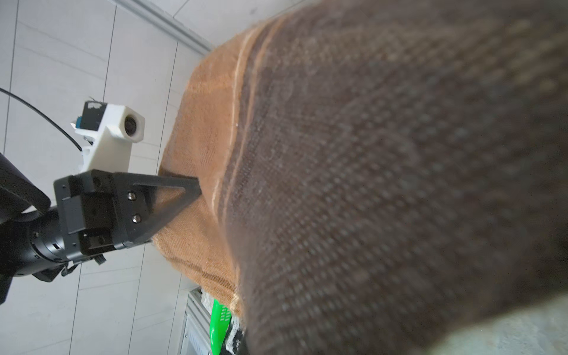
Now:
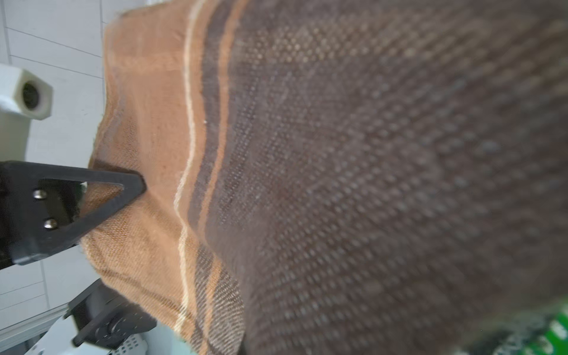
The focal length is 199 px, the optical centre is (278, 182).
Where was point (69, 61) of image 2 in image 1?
hidden
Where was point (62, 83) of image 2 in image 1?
hidden
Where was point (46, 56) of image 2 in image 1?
hidden
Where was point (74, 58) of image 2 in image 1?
hidden
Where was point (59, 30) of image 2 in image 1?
hidden
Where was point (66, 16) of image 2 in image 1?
hidden
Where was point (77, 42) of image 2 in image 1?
hidden
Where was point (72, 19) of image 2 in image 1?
hidden
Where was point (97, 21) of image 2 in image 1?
hidden
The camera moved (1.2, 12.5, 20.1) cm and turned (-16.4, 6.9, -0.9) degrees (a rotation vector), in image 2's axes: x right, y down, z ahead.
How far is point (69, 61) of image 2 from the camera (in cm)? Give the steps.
In image 1: hidden, so can't triangulate
Estimated depth: about 39.2 cm
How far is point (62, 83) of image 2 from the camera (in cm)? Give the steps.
In image 1: hidden, so can't triangulate
Estimated depth: about 39.9 cm
